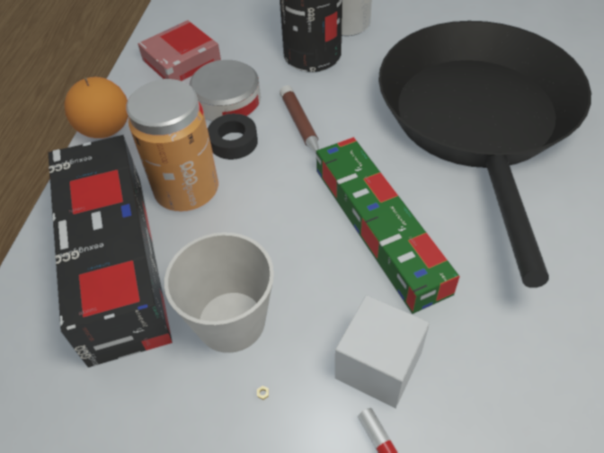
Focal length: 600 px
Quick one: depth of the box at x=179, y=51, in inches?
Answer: 30.4 inches
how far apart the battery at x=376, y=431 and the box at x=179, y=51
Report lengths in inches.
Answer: 21.1 inches
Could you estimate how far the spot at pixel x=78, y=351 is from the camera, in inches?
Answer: 20.2 inches
